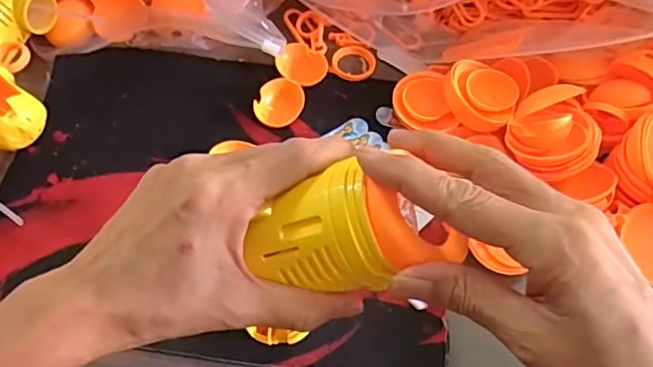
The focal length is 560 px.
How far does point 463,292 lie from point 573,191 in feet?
0.784

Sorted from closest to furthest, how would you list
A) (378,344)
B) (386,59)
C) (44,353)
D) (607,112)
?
(44,353)
(378,344)
(607,112)
(386,59)

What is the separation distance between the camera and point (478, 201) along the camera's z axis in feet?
0.689

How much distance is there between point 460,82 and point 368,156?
220 mm

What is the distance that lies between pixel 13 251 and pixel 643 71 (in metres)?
0.459

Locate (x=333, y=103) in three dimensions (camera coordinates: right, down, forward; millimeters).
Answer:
(6, -63, 442)

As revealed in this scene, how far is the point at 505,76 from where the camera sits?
42.7 cm

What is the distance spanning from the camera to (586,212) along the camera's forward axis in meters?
0.219

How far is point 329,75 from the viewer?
443 mm

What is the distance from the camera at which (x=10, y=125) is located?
0.370 metres

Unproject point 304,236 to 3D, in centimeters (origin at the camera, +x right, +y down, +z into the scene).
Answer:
(-0.9, 2.3, 24.1)

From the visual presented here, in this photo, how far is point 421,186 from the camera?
0.710 ft

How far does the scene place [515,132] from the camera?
400 millimetres

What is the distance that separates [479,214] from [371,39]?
292 mm

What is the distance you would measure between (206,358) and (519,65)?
12.18 inches

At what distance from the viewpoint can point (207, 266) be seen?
239 millimetres

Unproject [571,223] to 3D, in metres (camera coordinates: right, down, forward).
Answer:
(0.087, 0.014, 0.200)

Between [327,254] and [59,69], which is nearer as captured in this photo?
[327,254]

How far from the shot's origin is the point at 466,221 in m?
0.212

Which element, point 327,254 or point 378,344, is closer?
point 327,254

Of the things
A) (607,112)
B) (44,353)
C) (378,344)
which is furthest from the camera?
(607,112)

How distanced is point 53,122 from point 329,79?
0.692 ft
